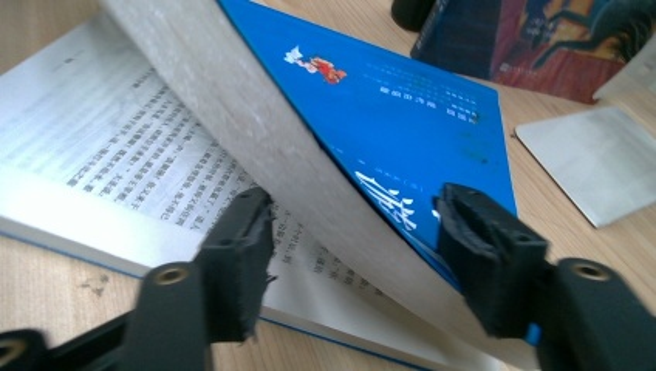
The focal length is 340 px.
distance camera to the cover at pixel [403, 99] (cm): 18.0
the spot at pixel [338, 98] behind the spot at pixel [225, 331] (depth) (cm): 9.7
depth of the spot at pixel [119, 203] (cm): 13.9
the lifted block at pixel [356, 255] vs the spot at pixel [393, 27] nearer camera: lifted block at pixel [356, 255]
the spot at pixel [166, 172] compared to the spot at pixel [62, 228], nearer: spot at pixel [62, 228]
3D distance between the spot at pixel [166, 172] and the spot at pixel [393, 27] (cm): 22.7
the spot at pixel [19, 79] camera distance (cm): 16.1
